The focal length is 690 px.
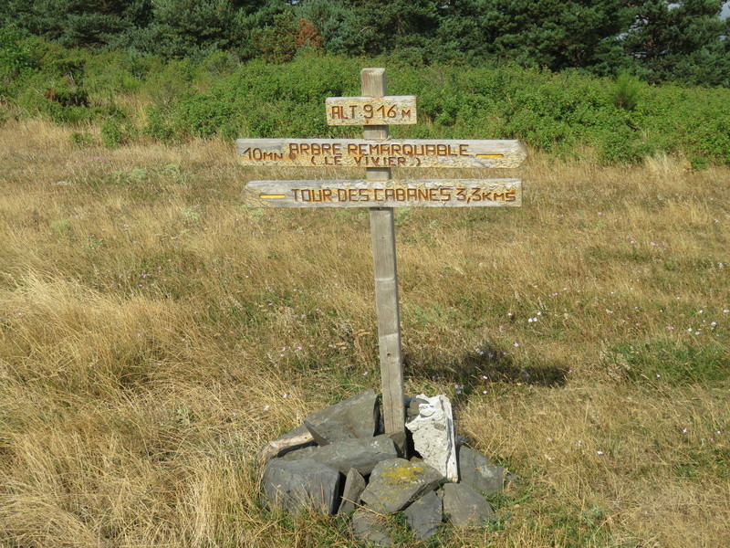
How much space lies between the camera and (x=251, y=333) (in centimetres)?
542

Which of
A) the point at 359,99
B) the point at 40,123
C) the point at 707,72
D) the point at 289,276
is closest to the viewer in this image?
the point at 359,99

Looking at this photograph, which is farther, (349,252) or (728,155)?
(728,155)

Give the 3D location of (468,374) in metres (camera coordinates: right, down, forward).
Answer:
(0.73, 0.71, 4.86)

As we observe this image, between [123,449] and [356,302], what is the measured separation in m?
2.47

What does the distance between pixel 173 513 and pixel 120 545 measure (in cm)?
29

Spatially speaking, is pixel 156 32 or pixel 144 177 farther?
pixel 156 32

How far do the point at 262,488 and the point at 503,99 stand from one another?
40.6ft

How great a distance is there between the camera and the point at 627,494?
353cm

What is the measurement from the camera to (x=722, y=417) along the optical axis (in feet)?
13.4

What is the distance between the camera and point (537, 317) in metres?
5.65

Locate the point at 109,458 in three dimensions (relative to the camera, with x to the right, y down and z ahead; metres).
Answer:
(-1.37, 0.99, 3.73)

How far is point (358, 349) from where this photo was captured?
5.11 m

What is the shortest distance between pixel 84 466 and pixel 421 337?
2589 millimetres

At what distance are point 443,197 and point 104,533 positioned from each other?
2348 mm

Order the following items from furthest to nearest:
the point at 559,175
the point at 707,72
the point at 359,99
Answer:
the point at 707,72 > the point at 559,175 > the point at 359,99

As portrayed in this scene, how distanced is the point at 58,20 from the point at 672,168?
1201 inches

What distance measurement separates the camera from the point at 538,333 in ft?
17.8

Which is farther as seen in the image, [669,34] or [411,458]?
[669,34]

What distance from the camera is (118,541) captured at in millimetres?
3281

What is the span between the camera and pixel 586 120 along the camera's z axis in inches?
504

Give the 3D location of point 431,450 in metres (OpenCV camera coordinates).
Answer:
(0.35, 0.94, 3.69)

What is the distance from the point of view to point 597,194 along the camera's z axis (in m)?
9.58
